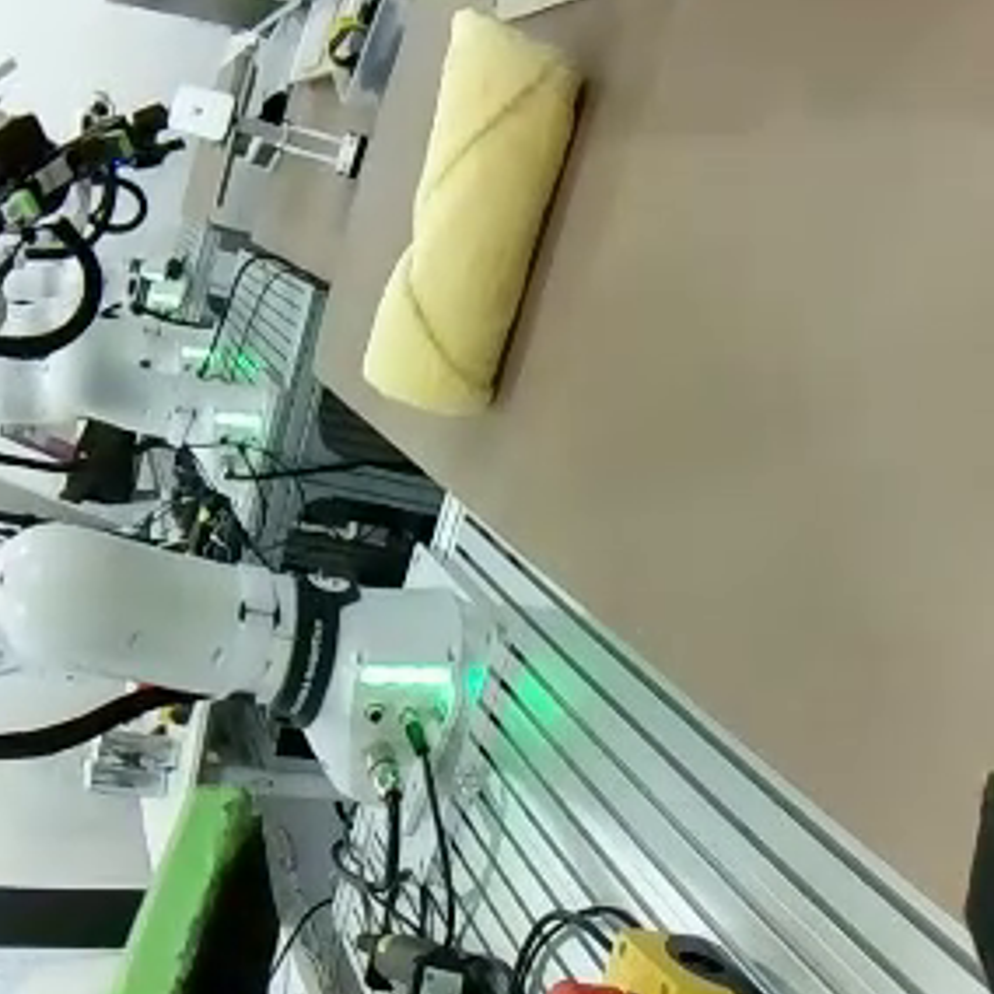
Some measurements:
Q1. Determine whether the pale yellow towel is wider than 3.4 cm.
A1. Yes.

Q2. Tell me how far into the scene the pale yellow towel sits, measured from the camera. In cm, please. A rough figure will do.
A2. Approx. 68 cm.

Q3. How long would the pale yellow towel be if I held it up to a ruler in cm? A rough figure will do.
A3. Approx. 22 cm.

